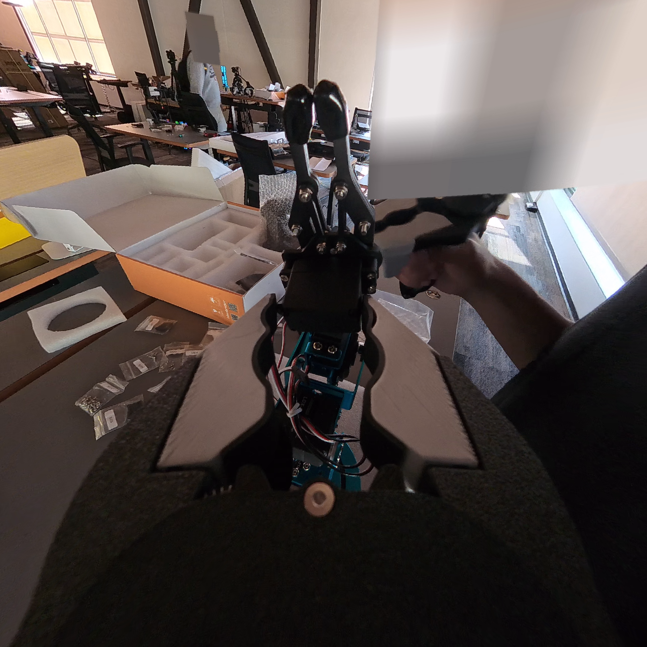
From this vantage point, how far off is the spot at [600, 298]? Tell me briefly. Answer: About 214 centimetres.
How far back from the lens is the spot at [355, 299]? Tell me briefly. Answer: Roughly 13 centimetres from the viewpoint.
camera distance: the spot at [316, 524] less than the spot at [355, 248]? Write 1 for yes and 0 for no. Answer: 1
Give the 3D distance separating the spot at [355, 248] and the spot at [600, 298]. Tell me briefly. Answer: ~295 centimetres
I'm trying to figure out if the spot at [599, 424] or the spot at [165, 433] is closer to the camera. Which? Answer in a sentence. Answer: The spot at [165, 433] sits closer.
So is the spot at [85, 537] further from the camera than 9 centimetres, would you say? Write 1 for yes and 0 for no. Answer: 0
